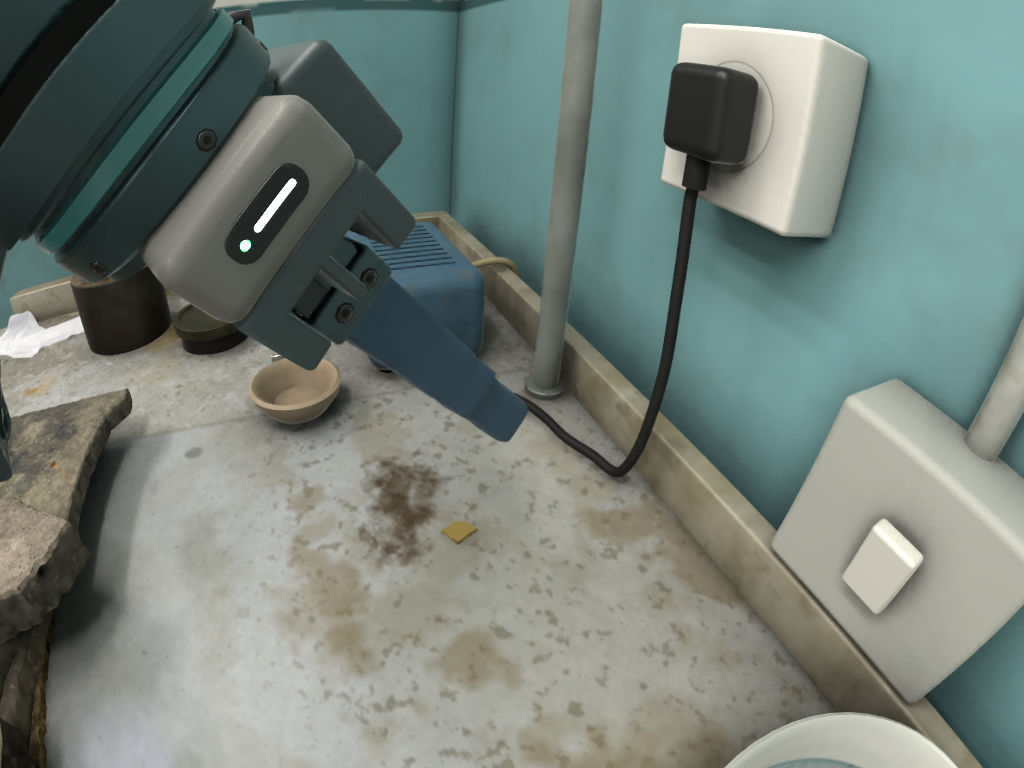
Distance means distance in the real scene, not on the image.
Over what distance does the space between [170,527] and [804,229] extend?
1.103 ft

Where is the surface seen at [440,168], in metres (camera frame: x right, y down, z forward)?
(-0.094, -0.283, 0.649)

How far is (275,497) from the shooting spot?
26.3cm

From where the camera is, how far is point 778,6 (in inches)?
7.23

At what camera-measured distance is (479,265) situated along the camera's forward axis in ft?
1.47

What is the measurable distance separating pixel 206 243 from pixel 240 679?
18.8 cm

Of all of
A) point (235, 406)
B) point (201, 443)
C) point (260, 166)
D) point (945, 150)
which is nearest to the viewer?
point (260, 166)

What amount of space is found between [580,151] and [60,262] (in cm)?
25.5

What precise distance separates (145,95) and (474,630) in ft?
0.71

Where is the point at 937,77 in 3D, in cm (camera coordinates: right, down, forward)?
(16.0, -11.5, 12.9)

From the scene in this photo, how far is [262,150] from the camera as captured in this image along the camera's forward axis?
0.239ft

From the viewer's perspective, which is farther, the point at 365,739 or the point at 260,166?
the point at 365,739

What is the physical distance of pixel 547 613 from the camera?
21.9 centimetres

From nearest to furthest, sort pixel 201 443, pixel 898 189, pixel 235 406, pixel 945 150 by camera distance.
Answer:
1. pixel 945 150
2. pixel 898 189
3. pixel 201 443
4. pixel 235 406

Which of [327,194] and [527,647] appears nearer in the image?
[327,194]

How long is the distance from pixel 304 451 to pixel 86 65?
0.27 metres

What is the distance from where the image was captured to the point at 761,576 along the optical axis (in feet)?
0.70

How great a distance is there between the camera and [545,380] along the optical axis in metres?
0.35

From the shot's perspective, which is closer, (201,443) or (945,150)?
(945,150)

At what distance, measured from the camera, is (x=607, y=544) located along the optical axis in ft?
0.84

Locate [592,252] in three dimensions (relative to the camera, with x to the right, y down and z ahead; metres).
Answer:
(0.061, -0.099, 0.388)

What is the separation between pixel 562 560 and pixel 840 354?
0.16 m

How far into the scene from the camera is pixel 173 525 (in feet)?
0.77
